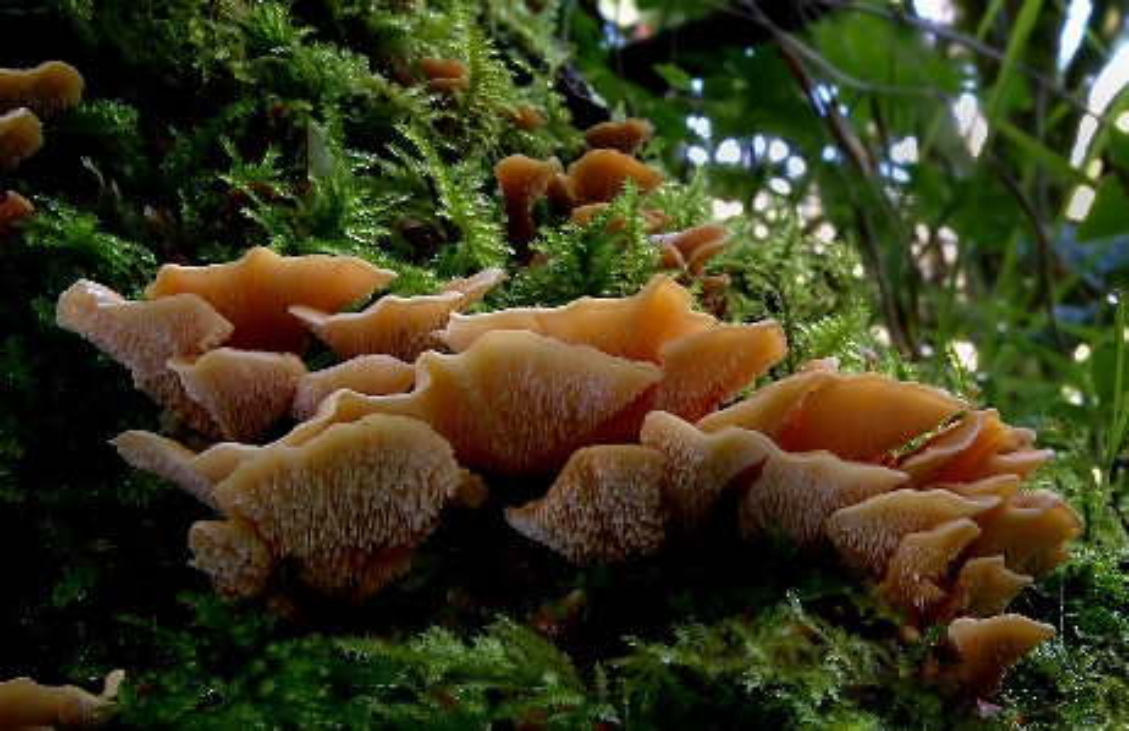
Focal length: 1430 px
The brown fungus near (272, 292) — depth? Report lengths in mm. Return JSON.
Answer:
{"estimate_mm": 201}
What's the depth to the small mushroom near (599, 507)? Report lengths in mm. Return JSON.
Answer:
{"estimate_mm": 190}
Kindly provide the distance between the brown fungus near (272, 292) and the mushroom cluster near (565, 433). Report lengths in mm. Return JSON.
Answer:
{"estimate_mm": 46}
